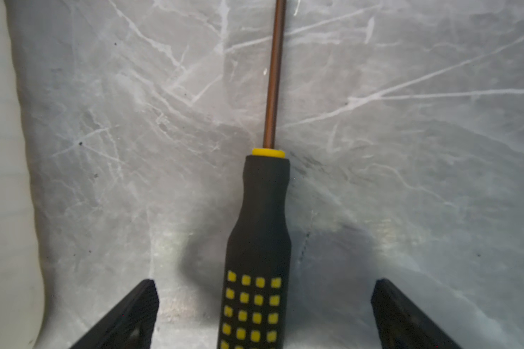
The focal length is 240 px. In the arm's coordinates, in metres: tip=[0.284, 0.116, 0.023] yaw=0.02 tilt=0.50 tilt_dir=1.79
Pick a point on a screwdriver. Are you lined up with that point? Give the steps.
Screwdriver: at (250, 345)
Where the gripper would land: (267, 292)
Offset right in the image ≈ -0.005 m
Offset up in the image ≈ -0.012 m
Image right, in the arm's axes = (cos(yaw), sin(yaw)) = (cos(0.02), sin(0.02)) = (1.000, 0.020)
Image up, in the arm's axes = (-sin(yaw), cos(yaw)) = (-0.020, 1.000)
Move = offset right × image right + offset up × image up = -0.005 × (1.000, 0.020) + (-0.012) × (-0.020, 1.000) = (-0.005, -0.012) m
Goal = tip + move = (0.284, 0.116) + (-0.005, -0.012) = (0.279, 0.104) m
Distance to move = √((-0.005)² + (-0.012)²) = 0.013 m
Lined up (within 0.02 m)? 0.013 < 0.02, so yes
